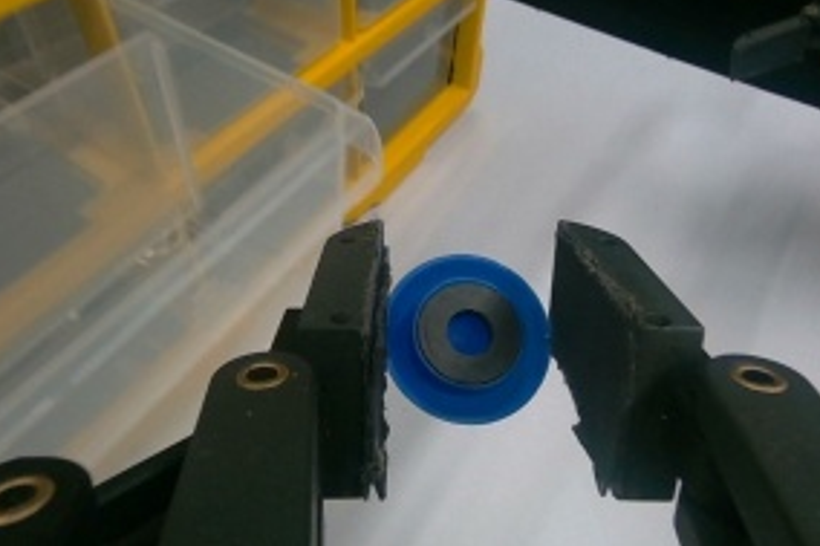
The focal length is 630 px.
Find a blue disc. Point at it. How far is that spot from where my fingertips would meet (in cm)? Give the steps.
Where the fingertips would meet: at (469, 275), depth: about 11.4 cm
Blue disc: at (469, 319), depth: about 9.1 cm
Forward = object depth - fingertip depth = 9.1 - 11.4 = -2.3 cm
Right of the fingertips: about -0.2 cm
Down from the fingertips: about 0.5 cm
Straight-line distance = sqrt(forward^2 + right^2 + down^2) = sqrt((-2.3)^2 + (-0.2)^2 + 0.5^2) = 2.4 cm
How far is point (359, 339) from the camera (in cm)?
7.3
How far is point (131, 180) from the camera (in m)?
0.194
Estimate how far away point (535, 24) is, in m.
0.555
